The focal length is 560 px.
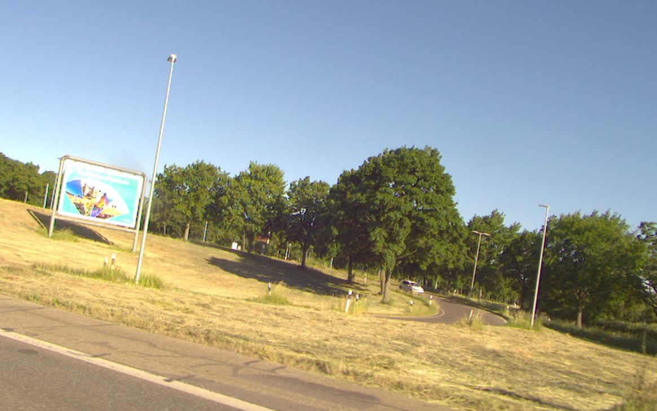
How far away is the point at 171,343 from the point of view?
8.28m

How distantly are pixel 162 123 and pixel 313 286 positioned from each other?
43634 millimetres

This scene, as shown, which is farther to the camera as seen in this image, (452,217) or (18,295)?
(452,217)

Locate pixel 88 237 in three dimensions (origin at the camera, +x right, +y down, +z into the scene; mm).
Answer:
(-26426, 3270, 58909)

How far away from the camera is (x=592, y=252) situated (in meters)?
59.9

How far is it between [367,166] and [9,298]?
4401 centimetres

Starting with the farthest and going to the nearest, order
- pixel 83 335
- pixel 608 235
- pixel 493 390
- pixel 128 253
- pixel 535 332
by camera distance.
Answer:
pixel 608 235
pixel 128 253
pixel 535 332
pixel 493 390
pixel 83 335

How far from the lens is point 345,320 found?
23.1m

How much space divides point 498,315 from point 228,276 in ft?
88.2

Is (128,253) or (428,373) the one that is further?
(128,253)

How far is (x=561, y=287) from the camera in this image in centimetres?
6506

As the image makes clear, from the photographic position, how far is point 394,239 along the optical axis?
163 feet

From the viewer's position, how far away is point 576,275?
6430cm

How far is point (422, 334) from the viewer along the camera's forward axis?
925 inches

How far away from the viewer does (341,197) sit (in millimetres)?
52489

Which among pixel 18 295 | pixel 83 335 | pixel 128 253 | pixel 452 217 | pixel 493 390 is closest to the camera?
pixel 83 335

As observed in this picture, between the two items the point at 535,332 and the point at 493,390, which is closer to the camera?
the point at 493,390

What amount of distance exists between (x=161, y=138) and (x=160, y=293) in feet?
18.6

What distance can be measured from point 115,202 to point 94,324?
1919 inches

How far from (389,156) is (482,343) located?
92.2ft

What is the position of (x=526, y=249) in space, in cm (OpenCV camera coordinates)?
(2690, 602, 7997)

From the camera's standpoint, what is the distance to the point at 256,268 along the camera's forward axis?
73.0 m

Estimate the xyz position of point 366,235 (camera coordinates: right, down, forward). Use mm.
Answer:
(3426, 2775, 53464)
